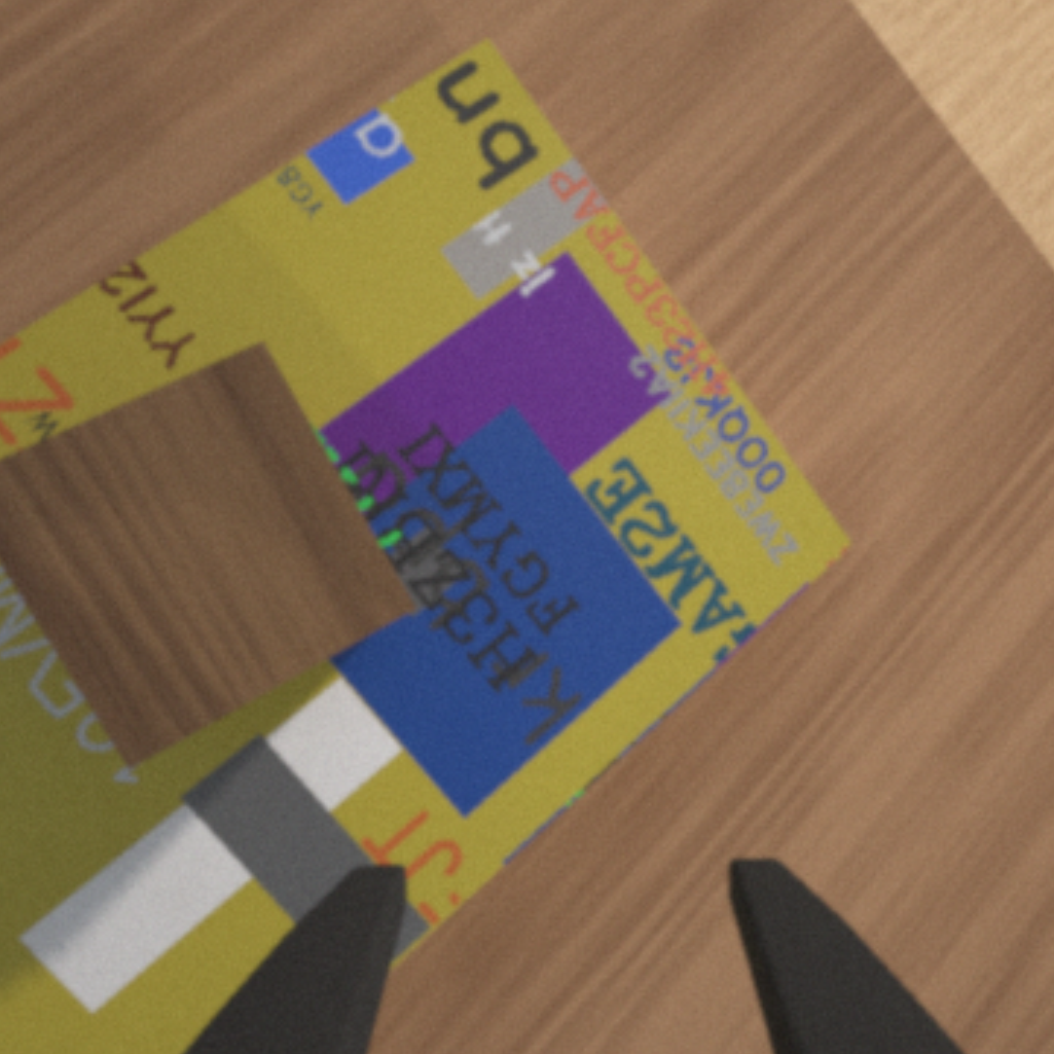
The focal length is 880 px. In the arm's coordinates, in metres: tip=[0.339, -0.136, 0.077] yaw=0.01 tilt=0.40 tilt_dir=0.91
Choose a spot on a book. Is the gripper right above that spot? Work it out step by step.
Book: pixel (418, 745)
Going straight down, the gripper lands at: (492, 793)
Offset right in the image ≈ -0.013 m
Offset up in the image ≈ 0.009 m
Image right, in the arm's axes = (cos(yaw), sin(yaw)) = (cos(0.01), sin(0.01)) = (1.000, 0.010)
Image up, in the arm's axes = (-sin(yaw), cos(yaw)) = (-0.010, 1.000)
Move = offset right · image right + offset up · image up = -0.013 · (1.000, 0.010) + 0.009 · (-0.010, 1.000) = (-0.013, 0.009) m
Target = tip + move = (0.339, -0.136) + (-0.013, 0.009) = (0.326, -0.127) m
Length of the move = √((-0.013)² + 0.009²) = 0.016 m
Lined up (within 0.02 m)? 0.016 < 0.02, so yes
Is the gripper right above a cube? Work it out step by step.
Cube: pixel (185, 550)
Going straight down, the gripper lands at: (492, 793)
Offset right in the image ≈ -0.047 m
Offset up in the image ≈ 0.041 m
Image right, in the arm's axes = (cos(yaw), sin(yaw)) = (cos(0.01), sin(0.01)) = (1.000, 0.010)
Image up, in the arm's axes = (-sin(yaw), cos(yaw)) = (-0.010, 1.000)
Move = offset right · image right + offset up · image up = -0.047 · (1.000, 0.010) + 0.041 · (-0.010, 1.000) = (-0.047, 0.041) m
Target = tip + move = (0.339, -0.136) + (-0.047, 0.041) = (0.292, -0.095) m
Length of the move = √((-0.047)² + 0.041²) = 0.062 m
Lined up (within 0.02 m)? 0.062 ≥ 0.02, so no
